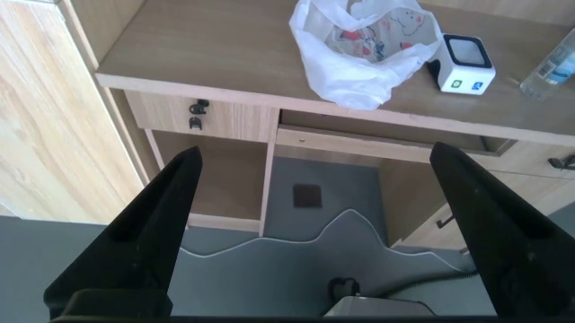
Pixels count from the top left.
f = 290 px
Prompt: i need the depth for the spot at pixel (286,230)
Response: 114.1 cm

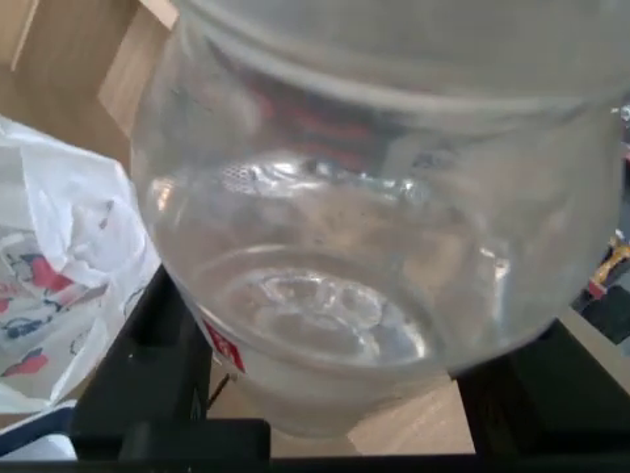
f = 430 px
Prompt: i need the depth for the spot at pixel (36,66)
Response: 67.1 cm

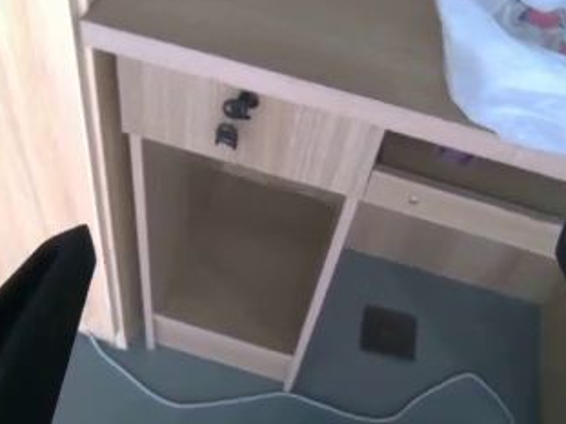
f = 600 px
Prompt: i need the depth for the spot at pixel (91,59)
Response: 65.6 cm

